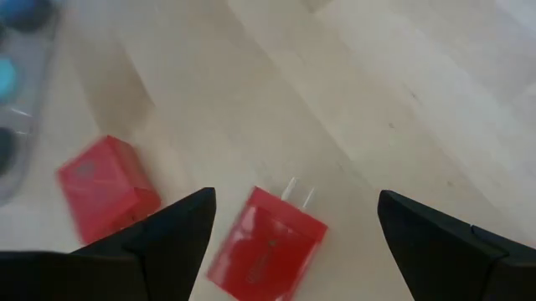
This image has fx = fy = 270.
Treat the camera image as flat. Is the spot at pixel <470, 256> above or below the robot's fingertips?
The spot at pixel <470, 256> appears below the robot's fingertips in the camera image.
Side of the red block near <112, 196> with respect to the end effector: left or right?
For the red block near <112, 196>, it's left.
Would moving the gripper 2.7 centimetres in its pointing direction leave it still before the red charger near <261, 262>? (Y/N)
N
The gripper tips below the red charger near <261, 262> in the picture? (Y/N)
N.
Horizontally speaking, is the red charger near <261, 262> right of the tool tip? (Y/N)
N
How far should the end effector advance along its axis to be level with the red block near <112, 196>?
About 0.049 metres along the axis.
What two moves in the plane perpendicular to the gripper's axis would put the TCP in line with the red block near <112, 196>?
You'd move 0.107 metres left and 0.026 metres down.
